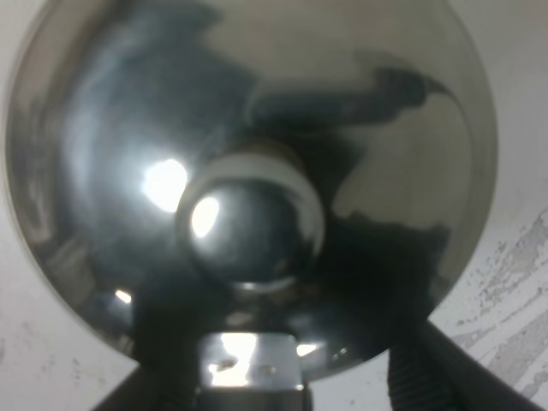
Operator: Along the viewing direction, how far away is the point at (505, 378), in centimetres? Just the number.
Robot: 19.1
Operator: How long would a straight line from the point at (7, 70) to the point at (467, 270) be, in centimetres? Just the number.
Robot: 15.9
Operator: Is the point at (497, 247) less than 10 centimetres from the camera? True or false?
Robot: false
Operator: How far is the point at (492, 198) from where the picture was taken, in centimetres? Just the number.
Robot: 17.1
